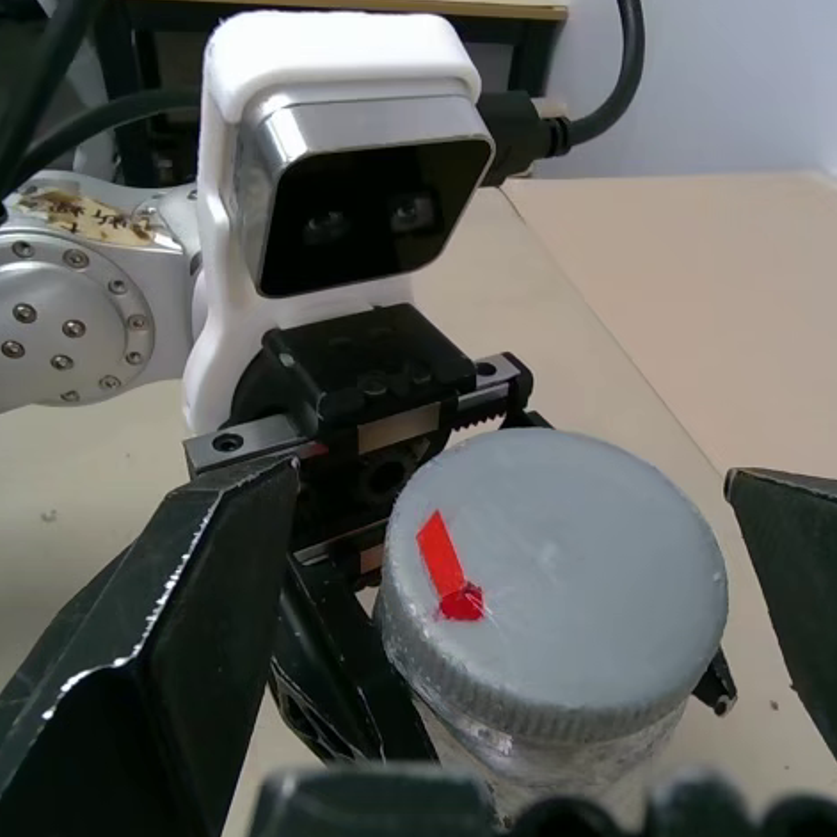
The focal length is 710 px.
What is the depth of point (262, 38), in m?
0.111
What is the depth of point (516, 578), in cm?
9.1
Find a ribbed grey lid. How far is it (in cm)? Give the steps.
Location: (596, 562)
Endpoints: (386, 553), (724, 620)
Size in the image = √((724 - 386)² + (620 - 553)²) = 345 px
Actual size ≈ 4.6 cm
Distance = focal length · actual size / size in the image = 710 · 4.6 / 345 = 9.5 cm
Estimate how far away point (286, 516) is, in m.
0.089
